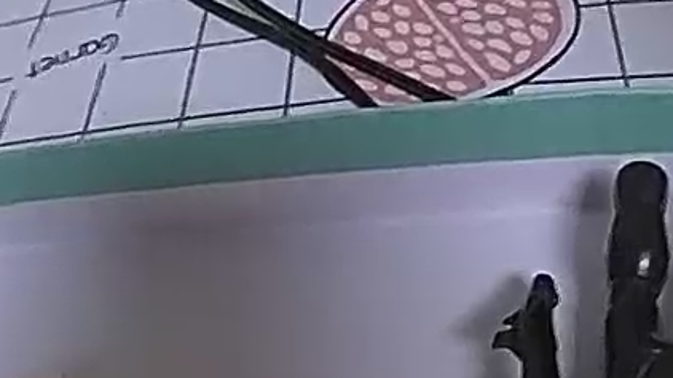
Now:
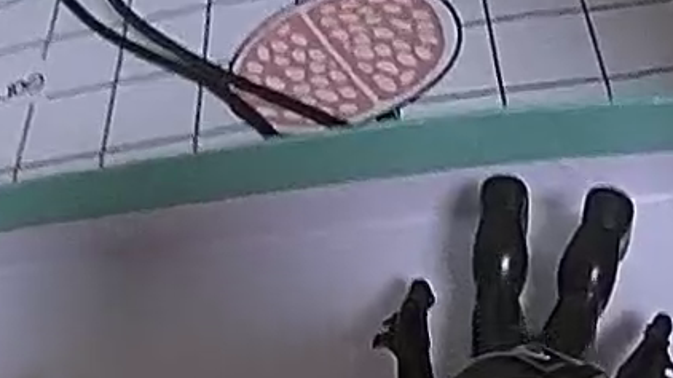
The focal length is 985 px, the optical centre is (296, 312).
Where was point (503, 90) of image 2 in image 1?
[625, 76]
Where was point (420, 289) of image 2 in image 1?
[543, 286]
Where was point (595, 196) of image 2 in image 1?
out of view
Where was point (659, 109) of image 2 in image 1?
out of view
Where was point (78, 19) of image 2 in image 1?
out of view
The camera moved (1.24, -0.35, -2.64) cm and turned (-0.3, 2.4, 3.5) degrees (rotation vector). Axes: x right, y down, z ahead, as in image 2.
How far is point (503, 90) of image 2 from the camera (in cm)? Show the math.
Same point in image 1: (625, 76)
Lens distortion: too large to triangulate
Depth by eye ≈ 26.2 cm
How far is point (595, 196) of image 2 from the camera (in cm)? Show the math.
Same point in image 1: out of view, so can't triangulate
Depth by eye ≈ 19.9 cm
